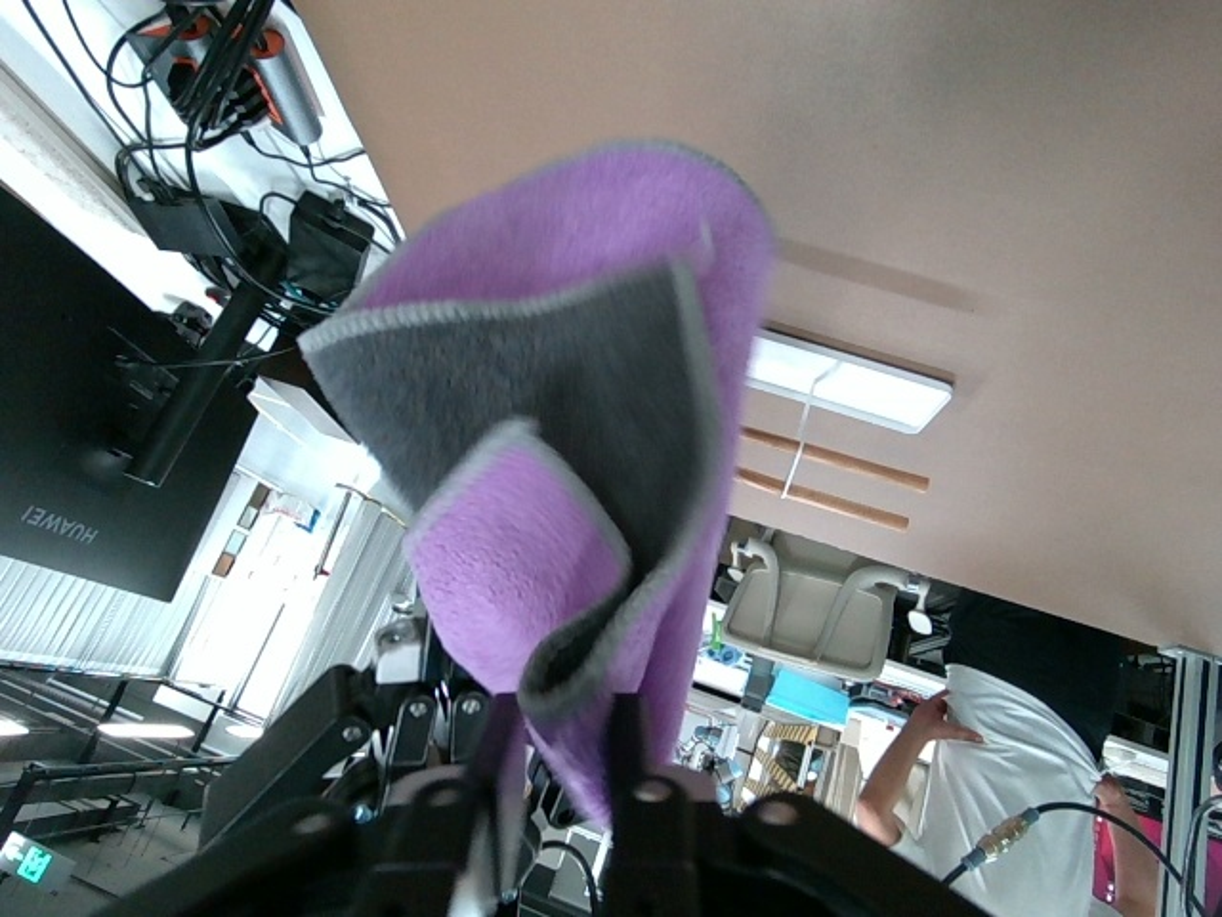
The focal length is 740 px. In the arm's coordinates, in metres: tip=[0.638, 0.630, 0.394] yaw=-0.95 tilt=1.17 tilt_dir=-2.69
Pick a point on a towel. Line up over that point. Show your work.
Towel: pixel (573, 383)
Where the gripper would land: (631, 553)
Error right in the image ~ -0.025 m
Error up in the image ~ 0.018 m
Image right, in the arm's axes = (cos(yaw), sin(yaw)) = (cos(-0.95), sin(-0.95)) = (0.582, -0.813)
Image up, in the arm's axes = (-sin(yaw), cos(yaw)) = (0.813, 0.582)
Move = error right * image right + error up * image up = -0.025 * (0.582, -0.813) + 0.018 * (0.813, 0.582) = (0.000, 0.031) m
New position = tip + move = (0.638, 0.630) + (0.000, 0.031) = (0.638, 0.661) m
Length of the move = sqrt(0.000**2 + 0.031**2) = 0.031 m
Lined up before the move (within 0.02 m)? 0.031 >= 0.02, so no
